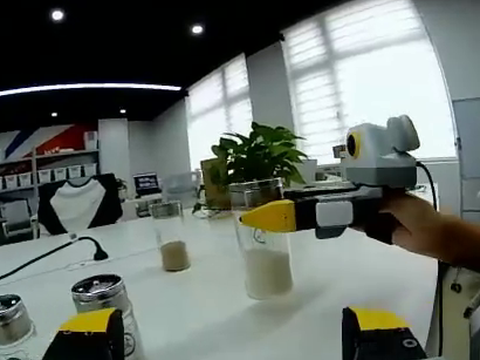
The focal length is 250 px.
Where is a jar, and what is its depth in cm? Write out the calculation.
Location: (265, 251)
Endpoints: (239, 242), (287, 236)
Apparent span = √((287 − 239)² + (242 − 236)²) = 48 px
Actual span ≈ 4.8 cm
Depth = focal length × actual span ÷ apparent span = 250 × 4.8 ÷ 48 = 25.0 cm
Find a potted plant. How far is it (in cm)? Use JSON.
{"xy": [252, 164], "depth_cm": 95.2}
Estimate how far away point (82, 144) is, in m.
4.426
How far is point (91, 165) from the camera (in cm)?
440.4
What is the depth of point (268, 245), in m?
0.233
